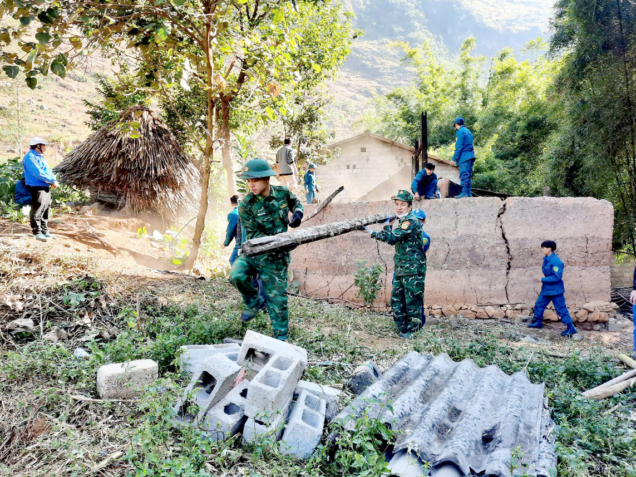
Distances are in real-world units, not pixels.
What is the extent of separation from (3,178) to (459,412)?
28.7ft

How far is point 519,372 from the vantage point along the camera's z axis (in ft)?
11.0

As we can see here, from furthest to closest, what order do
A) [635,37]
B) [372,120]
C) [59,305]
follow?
[372,120] → [635,37] → [59,305]

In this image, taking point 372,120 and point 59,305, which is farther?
point 372,120

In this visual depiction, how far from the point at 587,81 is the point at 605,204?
14.9ft

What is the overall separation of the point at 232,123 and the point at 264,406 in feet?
31.1

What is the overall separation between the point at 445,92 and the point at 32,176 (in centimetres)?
2673

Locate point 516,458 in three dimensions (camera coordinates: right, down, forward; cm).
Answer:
(101, 112, 206)

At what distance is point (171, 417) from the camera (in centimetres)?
240

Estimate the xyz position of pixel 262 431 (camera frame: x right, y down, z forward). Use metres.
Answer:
(-0.33, 1.14, 2.41)

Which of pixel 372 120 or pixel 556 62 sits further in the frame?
pixel 372 120

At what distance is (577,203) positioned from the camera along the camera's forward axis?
5.92m

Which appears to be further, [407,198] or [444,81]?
[444,81]

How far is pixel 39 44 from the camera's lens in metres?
3.69

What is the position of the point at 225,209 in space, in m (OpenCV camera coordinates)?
(-2.88, -0.90, 12.60)

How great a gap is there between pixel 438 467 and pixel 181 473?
1.30 meters

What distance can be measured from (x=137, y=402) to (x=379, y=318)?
370 centimetres

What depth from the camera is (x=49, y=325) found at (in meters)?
3.57

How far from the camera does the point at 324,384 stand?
321 centimetres

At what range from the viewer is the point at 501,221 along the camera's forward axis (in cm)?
613

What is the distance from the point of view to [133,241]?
7984mm

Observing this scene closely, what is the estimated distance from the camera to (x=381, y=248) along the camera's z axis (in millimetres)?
6591

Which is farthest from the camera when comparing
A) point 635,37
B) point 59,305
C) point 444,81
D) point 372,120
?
point 372,120
